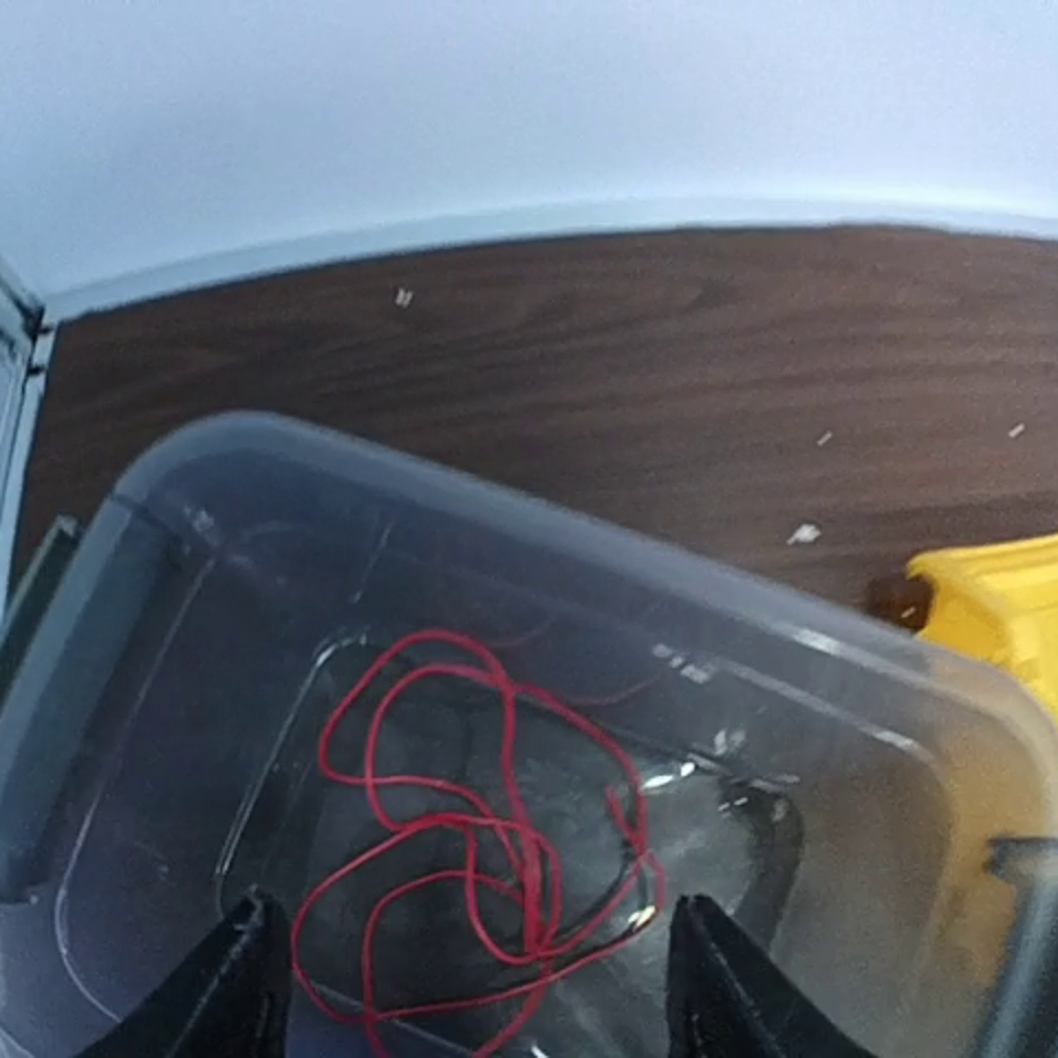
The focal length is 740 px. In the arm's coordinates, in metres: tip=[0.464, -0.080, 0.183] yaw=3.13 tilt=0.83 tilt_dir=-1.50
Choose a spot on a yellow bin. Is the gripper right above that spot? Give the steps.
Yellow bin: at (1056, 611)
Where the gripper would land: (519, 884)
Offset right in the image ≈ 0.242 m
Offset up in the image ≈ 0.091 m
Image right, in the arm's axes = (cos(yaw), sin(yaw)) = (cos(3.13), sin(3.13)) = (-1.000, 0.012)
Image up, in the arm's axes = (-sin(yaw), cos(yaw)) = (-0.012, -1.000)
Move = offset right × image right + offset up × image up = 0.242 × (-1.000, 0.012) + 0.091 × (-0.012, -1.000) = (-0.243, -0.088) m
Target = tip + move = (0.464, -0.080) + (-0.243, -0.088) = (0.221, -0.168) m
Length of the move = √((-0.243)² + (-0.088)²) = 0.258 m
Lined up (within 0.02 m)? 0.258 ≥ 0.02, so no
